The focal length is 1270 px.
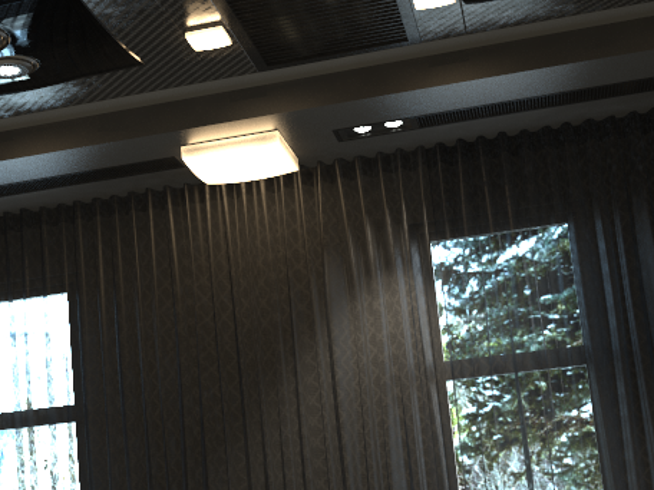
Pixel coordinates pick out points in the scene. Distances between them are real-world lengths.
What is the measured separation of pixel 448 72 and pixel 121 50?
192cm

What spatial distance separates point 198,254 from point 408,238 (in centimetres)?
113

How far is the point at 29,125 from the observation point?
629 cm

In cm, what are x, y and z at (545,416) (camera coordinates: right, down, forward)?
(108, 85, 641)

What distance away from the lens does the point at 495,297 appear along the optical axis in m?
6.57

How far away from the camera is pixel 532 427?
6.24 metres

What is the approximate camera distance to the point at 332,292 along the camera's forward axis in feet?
21.6

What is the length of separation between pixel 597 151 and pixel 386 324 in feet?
4.42

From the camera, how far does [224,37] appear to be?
542 centimetres

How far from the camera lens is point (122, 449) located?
22.0ft

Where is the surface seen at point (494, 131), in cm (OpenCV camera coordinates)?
(85, -58, 672)

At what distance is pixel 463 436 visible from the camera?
6.43m

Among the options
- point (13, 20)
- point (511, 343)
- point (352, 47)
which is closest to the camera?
point (13, 20)

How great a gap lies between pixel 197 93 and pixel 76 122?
635 millimetres

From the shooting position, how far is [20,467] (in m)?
6.66

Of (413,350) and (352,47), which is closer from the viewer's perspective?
(352,47)

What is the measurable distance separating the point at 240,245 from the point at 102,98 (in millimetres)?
1216

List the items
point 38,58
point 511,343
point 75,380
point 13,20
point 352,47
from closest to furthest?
point 13,20
point 38,58
point 352,47
point 511,343
point 75,380

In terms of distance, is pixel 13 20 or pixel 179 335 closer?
pixel 13 20

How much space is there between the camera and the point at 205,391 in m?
6.61

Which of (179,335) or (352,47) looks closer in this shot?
(352,47)

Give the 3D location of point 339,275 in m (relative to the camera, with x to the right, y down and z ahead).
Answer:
(0.06, 0.16, 6.67)

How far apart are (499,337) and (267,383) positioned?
3.98ft
